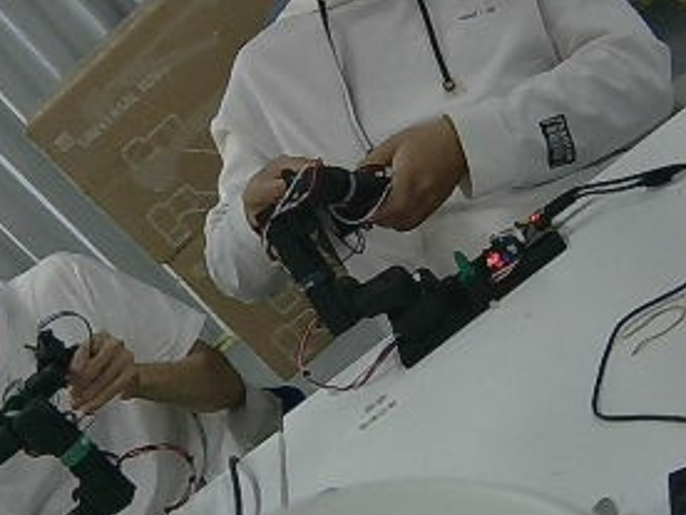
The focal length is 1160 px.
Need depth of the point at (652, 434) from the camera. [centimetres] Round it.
I'd estimate 83 centimetres.
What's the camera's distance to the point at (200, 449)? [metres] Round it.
The camera is 1.59 metres from the point at (200, 449).
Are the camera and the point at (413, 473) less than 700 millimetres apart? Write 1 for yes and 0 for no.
0
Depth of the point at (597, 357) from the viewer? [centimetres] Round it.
I'd estimate 94 centimetres.
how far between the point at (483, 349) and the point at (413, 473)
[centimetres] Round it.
Estimated: 14 centimetres.
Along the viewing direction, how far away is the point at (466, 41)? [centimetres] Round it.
It's 142 centimetres away.
